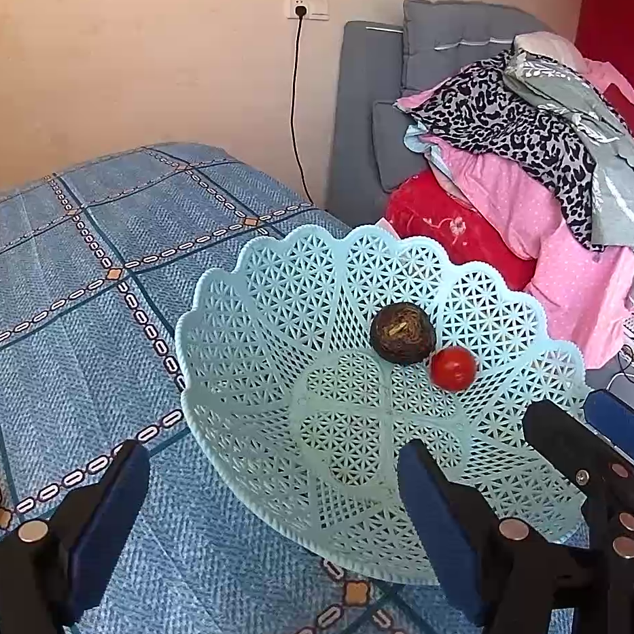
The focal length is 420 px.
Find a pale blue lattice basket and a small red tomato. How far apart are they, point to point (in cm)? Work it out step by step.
Pale blue lattice basket: at (302, 420), depth ≈ 21.2 cm
Small red tomato: at (453, 367), depth ≈ 22.5 cm
Difference in the image plane ≈ 9.3 cm
Depth difference = 22.5 − 21.2 = 1.3 cm
Distance = √(difference in the image plane² + depth difference²) = √(9.3² + 1.3²) = 9.4 cm
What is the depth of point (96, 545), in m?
0.073
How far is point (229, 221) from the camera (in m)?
0.345
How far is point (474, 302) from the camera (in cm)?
24.6
